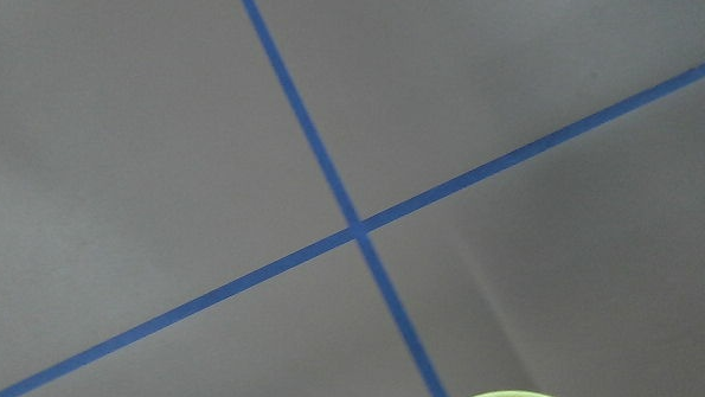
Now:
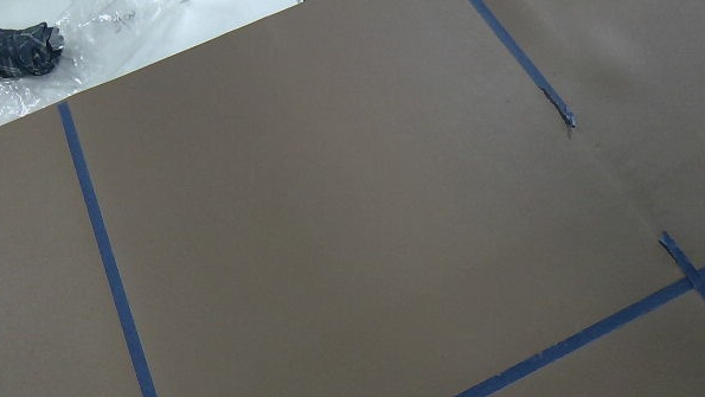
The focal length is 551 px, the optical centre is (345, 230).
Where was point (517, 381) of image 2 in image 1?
[631, 113]
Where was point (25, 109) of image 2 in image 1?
out of view
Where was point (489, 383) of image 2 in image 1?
[602, 115]
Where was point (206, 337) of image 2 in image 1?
[313, 77]
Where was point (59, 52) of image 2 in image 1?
out of view
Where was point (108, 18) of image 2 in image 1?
out of view
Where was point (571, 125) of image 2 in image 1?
out of view
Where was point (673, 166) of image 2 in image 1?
out of view
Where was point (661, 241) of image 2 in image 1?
out of view
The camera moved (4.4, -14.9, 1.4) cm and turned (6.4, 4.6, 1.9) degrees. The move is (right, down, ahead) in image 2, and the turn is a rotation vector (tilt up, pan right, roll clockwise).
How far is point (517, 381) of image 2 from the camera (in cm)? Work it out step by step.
Match in image 1: (631, 113)
Lens distortion: small
Without the rotation = (631, 113) rotated by (-6.4, -4.6, -1.9) degrees = (570, 171)
Parallax in y = 171 - 381 = -210 px
Pixels from centre = 171 - 230 = -59 px
Depth = (focal length × move down - pixels from centre × move ahead) / parallax = (551 × (-14.9) - (-59) × 1.4) / (-210) = (-8209.9 - (-82.6)) / (-210) = -8127.3 / (-210) = 38.7 cm
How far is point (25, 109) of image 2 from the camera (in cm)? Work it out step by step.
Match in image 1: out of view, so can't triangulate
Estimated depth ≈ 61.5 cm
